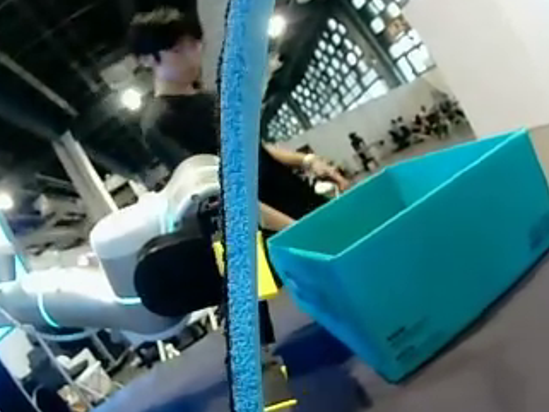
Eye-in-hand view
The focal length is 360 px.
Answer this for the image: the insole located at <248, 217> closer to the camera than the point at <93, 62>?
Yes.
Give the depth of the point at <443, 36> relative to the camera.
About 497.7 centimeters.
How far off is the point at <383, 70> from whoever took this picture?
About 677.9 centimeters.
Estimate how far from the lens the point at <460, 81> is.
About 514.4 centimeters.
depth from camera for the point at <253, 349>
About 7.3 centimeters.
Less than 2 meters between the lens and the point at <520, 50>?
No.
